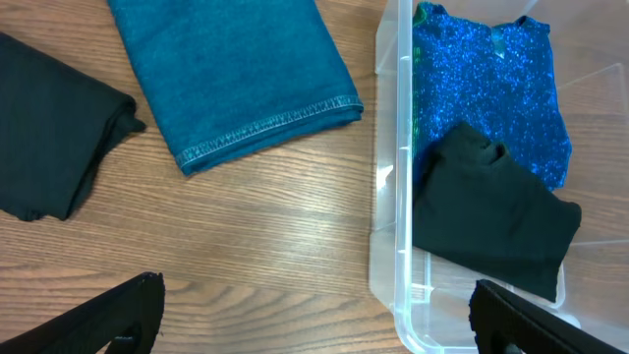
In your own frame, how far and which ways do you need to move to touch the sparkly blue-green cloth near <484, 74>? Answer in inches. Reply in plain English.
Relative to the gripper's fingertips, the sparkly blue-green cloth near <484, 74> is positioned 8.3 inches to the right, 0.5 inches up and 13.5 inches forward.
What's the camera depth reading for the blue denim cloth near <241, 70>? Answer in inches. Reply in plain English.
The blue denim cloth near <241, 70> appears at a camera distance of 13.1 inches.
Left or right: which way must the jaws travel to line up with the black cloth near <66, 114>? Reply in plain English.
To line up with the black cloth near <66, 114>, the gripper must shift left.
Give the two-axis move, ignoring depth, that centers the gripper on the blue denim cloth near <241, 70>. Answer in inches. Reply in plain English.
The lateral and vertical move bringing the gripper in line with the blue denim cloth near <241, 70> is 3.1 inches to the left and 1.0 inches up.
From the fingertips, how far forward (along the gripper axis) is the black cloth near <66, 114>? Answer in inches. Reply in plain English.
Projected onto the approach axis, the distance from the fingertips to the black cloth near <66, 114> comes to 9.3 inches.
